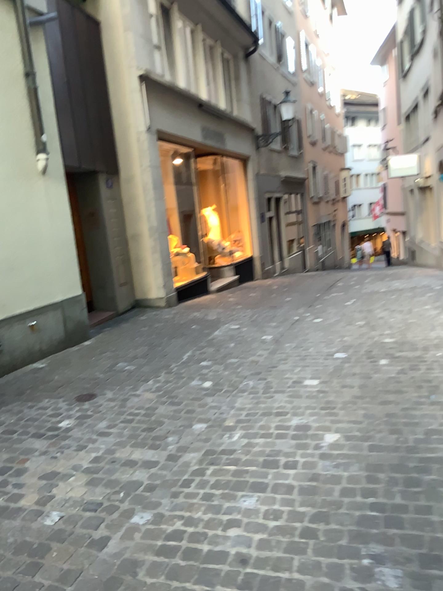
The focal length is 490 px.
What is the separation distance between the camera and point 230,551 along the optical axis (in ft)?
6.39

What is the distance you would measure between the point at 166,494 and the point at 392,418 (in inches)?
56.0

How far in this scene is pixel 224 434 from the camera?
303cm

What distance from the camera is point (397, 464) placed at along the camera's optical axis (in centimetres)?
244

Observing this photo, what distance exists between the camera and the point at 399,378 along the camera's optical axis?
11.8ft

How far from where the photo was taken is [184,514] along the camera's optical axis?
2227 millimetres

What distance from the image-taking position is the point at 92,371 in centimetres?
444

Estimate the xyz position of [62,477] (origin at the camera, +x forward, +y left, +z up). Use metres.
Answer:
(2.64, 0.85, -1.01)

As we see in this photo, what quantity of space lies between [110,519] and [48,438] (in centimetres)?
107

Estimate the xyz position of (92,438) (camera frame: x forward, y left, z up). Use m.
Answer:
(3.10, 0.81, -0.94)

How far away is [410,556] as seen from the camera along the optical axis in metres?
1.81

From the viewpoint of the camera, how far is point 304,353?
4547 mm

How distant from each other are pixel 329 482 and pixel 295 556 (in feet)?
1.73

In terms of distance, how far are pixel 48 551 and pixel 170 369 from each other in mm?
2385

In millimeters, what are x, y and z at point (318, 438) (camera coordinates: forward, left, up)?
(2803, -558, -851)

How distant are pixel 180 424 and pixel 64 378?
1.52 m

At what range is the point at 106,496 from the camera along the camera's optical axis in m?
2.44
